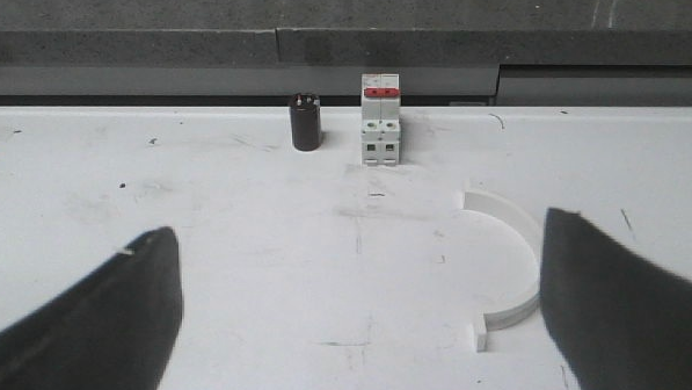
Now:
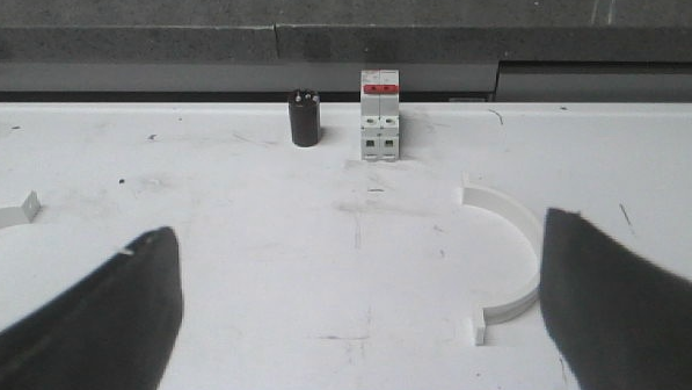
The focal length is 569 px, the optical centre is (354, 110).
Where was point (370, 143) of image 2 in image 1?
[371, 147]
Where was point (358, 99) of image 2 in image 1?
[359, 103]
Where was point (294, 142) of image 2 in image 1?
[295, 146]
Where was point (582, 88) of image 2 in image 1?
[583, 92]
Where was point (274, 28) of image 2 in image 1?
[275, 31]
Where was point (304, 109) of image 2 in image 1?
[305, 113]
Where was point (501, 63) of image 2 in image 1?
[502, 66]
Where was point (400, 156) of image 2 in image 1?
[401, 160]
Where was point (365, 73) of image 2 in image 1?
[366, 77]
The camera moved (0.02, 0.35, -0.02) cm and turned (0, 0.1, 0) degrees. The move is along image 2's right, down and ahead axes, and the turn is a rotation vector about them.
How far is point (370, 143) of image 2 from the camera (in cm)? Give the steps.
In image 1: (371, 147)
Lens distortion: small
With the camera's turn undone = (371, 147) rotated by (0, -0.1, 0) degrees = (370, 147)
Parallax in y = 147 − 143 = 4 px, too small to triangulate
Estimated depth ≈ 52.4 cm
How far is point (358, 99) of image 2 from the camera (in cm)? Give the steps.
In image 1: (359, 103)
Lens distortion: small
With the camera's turn undone = (359, 103) rotated by (0, -0.1, 0) degrees = (358, 103)
Parallax in y = 103 − 99 = 4 px, too small to triangulate
Estimated depth ≈ 62.1 cm
